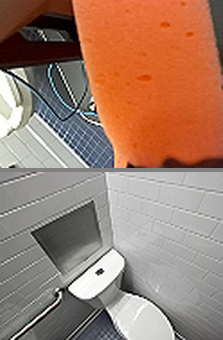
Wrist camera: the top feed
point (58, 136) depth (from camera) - 44.3 inches
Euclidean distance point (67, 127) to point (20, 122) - 21.1 inches
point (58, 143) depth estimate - 43.0 inches
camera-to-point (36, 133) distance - 43.2 inches
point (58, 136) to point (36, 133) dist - 5.6 inches
